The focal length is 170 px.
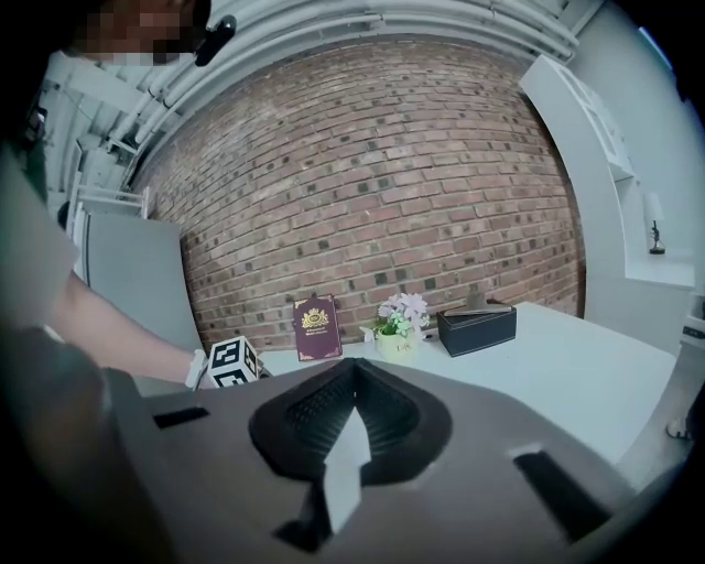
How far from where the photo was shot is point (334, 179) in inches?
23.17

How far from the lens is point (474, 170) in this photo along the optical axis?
51.8 cm

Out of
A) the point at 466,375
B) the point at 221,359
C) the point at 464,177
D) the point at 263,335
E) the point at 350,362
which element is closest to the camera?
the point at 350,362

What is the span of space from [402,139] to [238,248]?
33.27 inches

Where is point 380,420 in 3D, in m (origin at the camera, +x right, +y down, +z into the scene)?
(0.014, 0.080, 0.075)

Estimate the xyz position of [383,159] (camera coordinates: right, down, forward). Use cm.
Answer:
(10.9, -45.3, 56.0)

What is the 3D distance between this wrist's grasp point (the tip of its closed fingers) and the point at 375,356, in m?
0.45

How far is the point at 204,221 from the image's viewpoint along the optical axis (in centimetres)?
67.6

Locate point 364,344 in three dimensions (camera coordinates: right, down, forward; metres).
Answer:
(0.032, 0.258, 0.601)

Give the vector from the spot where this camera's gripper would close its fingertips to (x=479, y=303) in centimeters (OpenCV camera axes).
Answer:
(35.8, 2.4, 29.6)

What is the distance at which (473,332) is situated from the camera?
360 mm

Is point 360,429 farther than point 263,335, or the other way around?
point 263,335

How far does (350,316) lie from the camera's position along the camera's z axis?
0.63m

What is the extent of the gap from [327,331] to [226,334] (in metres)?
0.61

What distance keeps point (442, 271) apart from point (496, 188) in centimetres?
43.2

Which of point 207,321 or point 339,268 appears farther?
point 207,321

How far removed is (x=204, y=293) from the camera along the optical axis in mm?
711

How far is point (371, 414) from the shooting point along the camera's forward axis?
3.26 inches

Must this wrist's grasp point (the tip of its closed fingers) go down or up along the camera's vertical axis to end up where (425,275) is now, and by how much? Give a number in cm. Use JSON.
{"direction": "up", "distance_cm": 5.4}

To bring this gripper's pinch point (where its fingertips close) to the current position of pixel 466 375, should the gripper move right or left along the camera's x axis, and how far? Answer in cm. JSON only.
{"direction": "right", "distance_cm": 25.8}

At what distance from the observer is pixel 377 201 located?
0.58 metres

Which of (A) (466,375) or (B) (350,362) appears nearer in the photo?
(B) (350,362)

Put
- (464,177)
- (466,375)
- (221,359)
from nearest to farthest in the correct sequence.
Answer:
(221,359) → (466,375) → (464,177)

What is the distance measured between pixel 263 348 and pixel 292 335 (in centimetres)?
18.7

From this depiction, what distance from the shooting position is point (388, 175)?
0.57 meters

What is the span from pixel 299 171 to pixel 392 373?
755mm

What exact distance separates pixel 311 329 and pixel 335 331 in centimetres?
8.7
